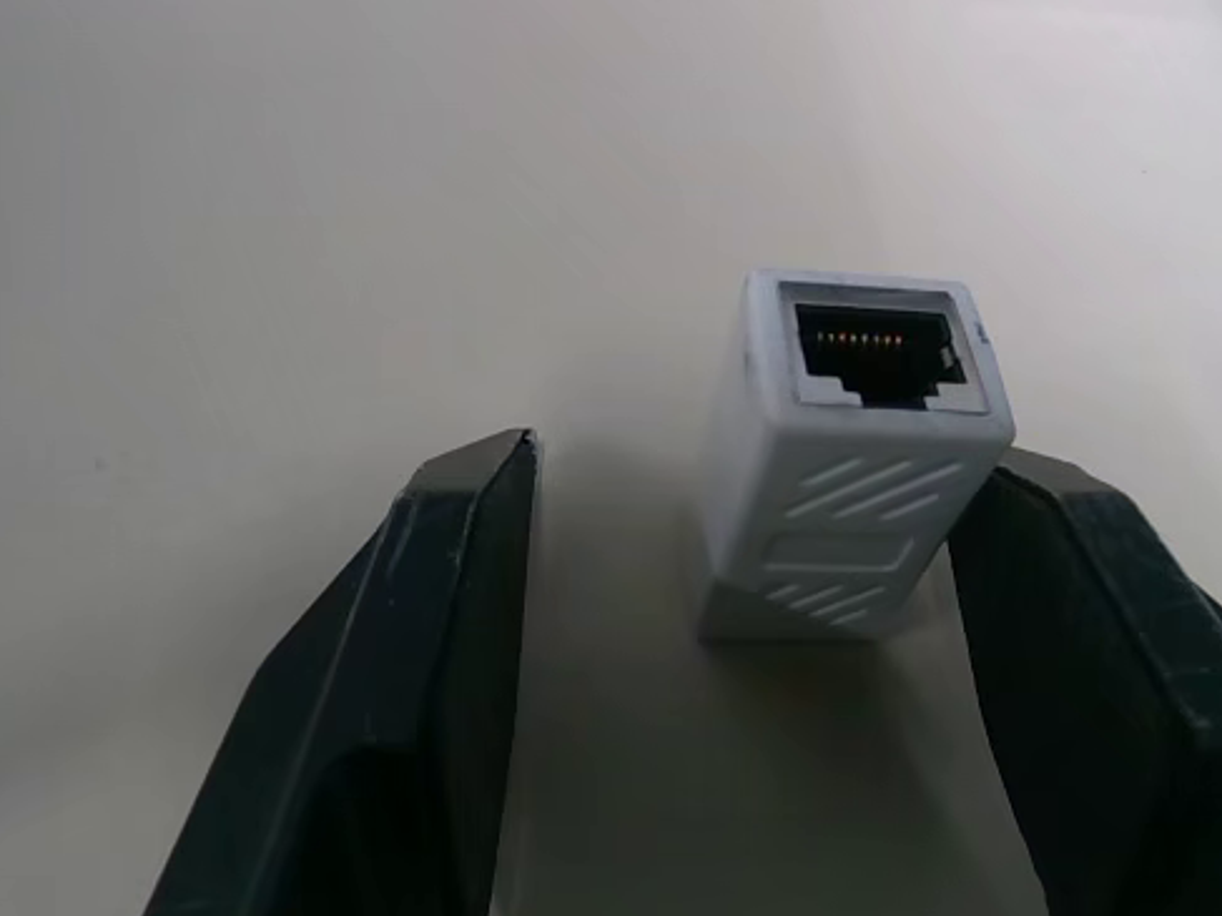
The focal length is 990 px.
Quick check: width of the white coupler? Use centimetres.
2.4 cm.
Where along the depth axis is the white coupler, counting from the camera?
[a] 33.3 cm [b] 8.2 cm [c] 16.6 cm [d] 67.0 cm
b
